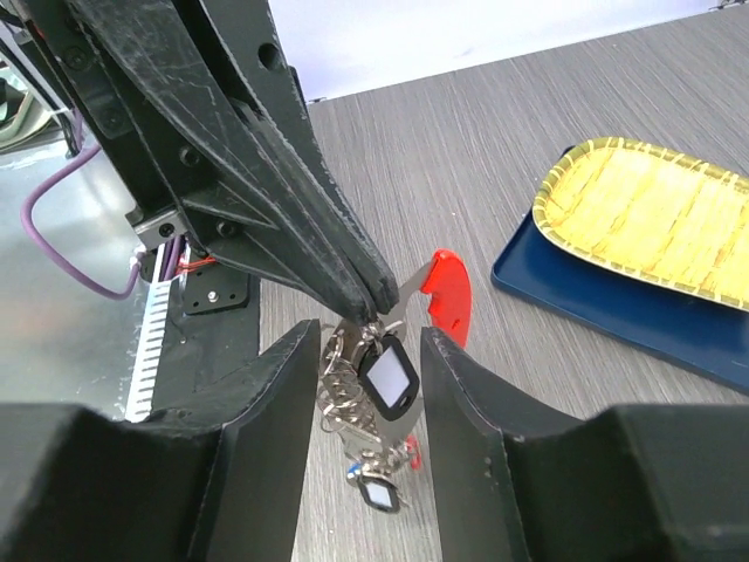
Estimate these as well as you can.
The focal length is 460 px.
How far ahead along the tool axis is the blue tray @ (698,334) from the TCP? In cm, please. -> 12.5 cm
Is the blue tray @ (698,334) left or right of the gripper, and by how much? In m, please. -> right: 0.267 m
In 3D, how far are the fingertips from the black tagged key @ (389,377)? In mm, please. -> 16 mm
